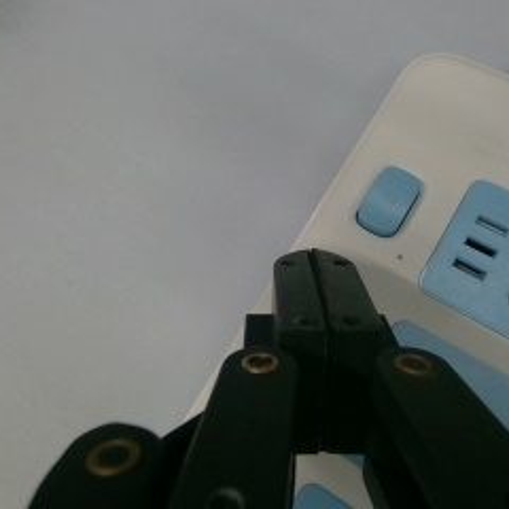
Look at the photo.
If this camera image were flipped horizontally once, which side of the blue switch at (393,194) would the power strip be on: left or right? Left
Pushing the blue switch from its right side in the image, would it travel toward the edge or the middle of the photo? The middle
